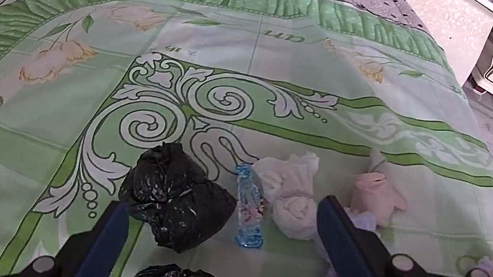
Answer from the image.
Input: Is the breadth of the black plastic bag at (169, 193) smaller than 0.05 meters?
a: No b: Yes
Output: a
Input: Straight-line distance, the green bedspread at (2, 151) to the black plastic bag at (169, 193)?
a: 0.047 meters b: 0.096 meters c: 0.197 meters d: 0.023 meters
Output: c
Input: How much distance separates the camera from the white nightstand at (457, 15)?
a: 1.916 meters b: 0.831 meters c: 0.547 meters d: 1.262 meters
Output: b
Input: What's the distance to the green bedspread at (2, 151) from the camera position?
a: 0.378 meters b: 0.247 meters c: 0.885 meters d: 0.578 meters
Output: b
